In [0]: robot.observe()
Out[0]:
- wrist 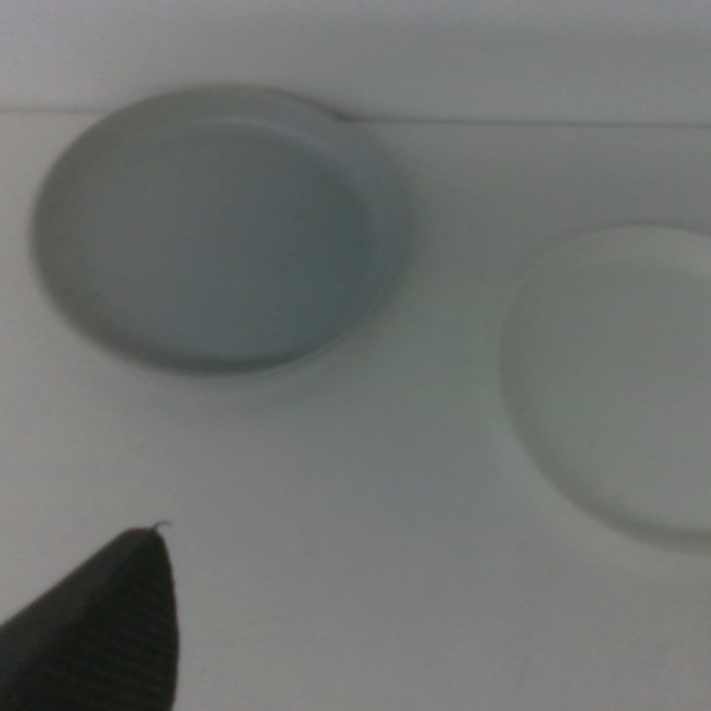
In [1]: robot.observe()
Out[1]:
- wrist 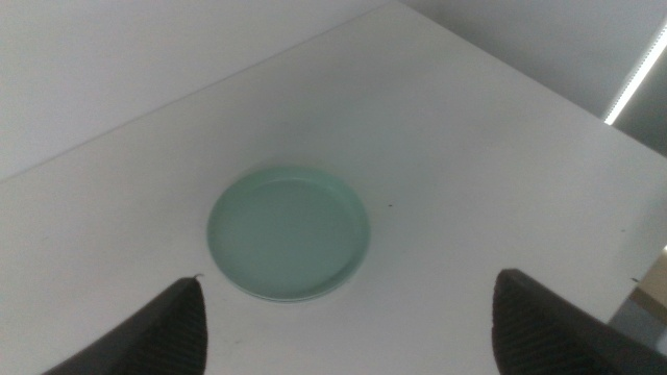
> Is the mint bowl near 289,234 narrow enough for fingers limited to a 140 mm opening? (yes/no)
no
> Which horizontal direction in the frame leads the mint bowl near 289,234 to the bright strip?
right
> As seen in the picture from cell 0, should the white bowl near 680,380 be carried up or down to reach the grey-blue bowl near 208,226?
up
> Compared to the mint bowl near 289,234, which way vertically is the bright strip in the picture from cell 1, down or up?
up
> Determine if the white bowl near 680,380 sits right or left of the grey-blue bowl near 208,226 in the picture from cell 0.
right
